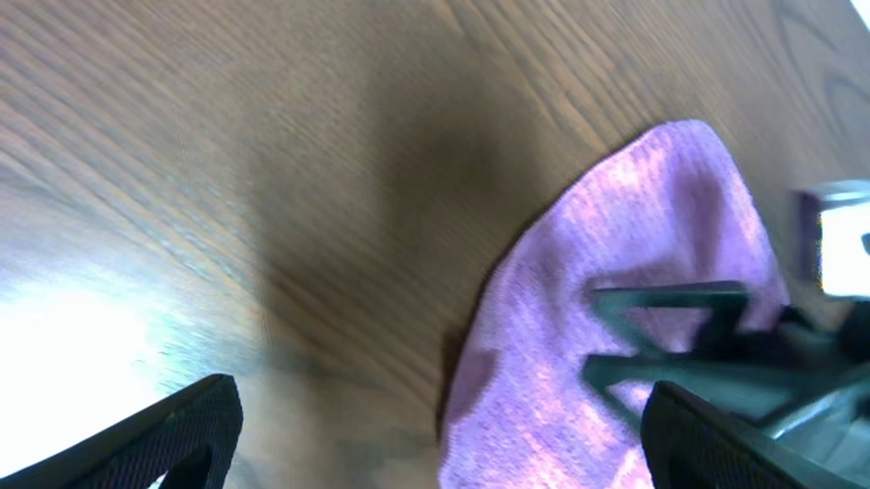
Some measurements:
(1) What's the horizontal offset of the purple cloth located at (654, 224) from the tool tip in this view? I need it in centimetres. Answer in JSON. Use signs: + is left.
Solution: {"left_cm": -14.5}
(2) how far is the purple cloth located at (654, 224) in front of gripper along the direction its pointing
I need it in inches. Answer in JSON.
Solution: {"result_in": 7.9}
